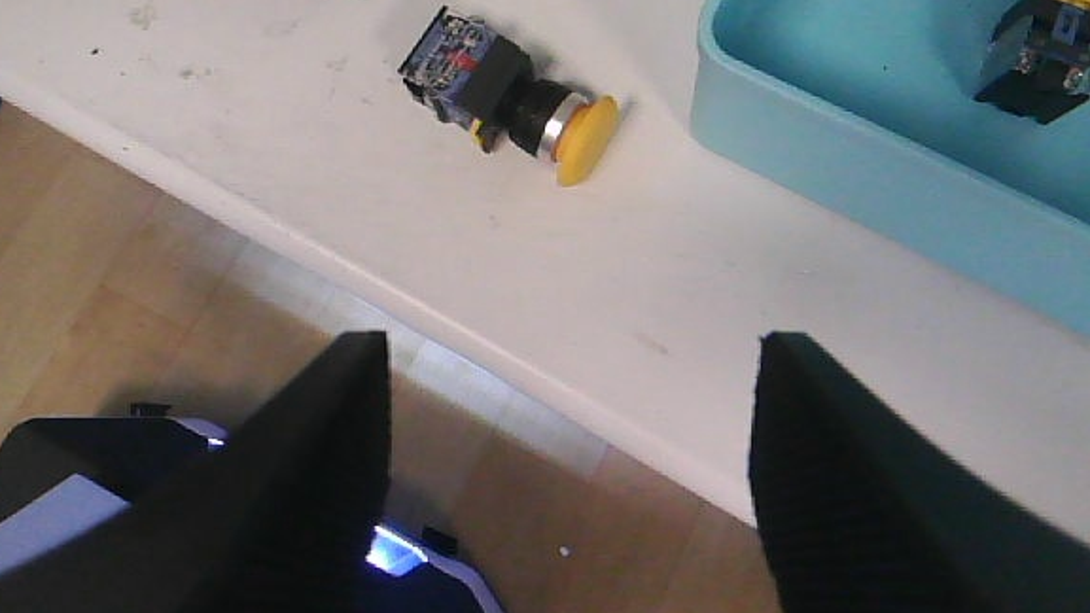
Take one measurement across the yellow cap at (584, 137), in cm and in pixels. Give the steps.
Actual size ~ 3.6 cm
Edges: (561, 184), (605, 96)
Size in the image = sqrt((605 - 561)**2 + (184 - 96)**2) = 98 px
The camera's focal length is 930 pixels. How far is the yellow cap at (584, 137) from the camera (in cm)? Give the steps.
Depth = focal length * actual size / size in the image = 930 * 3.6 / 98 = 34.2 cm
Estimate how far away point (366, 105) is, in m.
0.371
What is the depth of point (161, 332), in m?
1.099
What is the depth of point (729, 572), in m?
1.127
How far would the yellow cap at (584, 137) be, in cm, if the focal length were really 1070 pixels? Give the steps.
Depth = focal length * actual size / size in the image = 1070 * 3.6 / 98 = 39.3 cm
